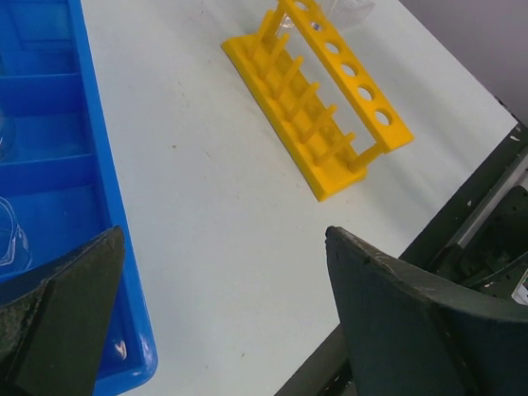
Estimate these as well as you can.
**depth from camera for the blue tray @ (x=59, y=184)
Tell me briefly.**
In this image, the depth of the blue tray @ (x=59, y=184) is roughly 32.0 centimeters.

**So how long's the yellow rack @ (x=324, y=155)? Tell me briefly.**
The longest measurement of the yellow rack @ (x=324, y=155) is around 21.8 centimeters.

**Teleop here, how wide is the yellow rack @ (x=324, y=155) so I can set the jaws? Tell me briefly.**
The yellow rack @ (x=324, y=155) is approximately 11.5 centimeters in width.

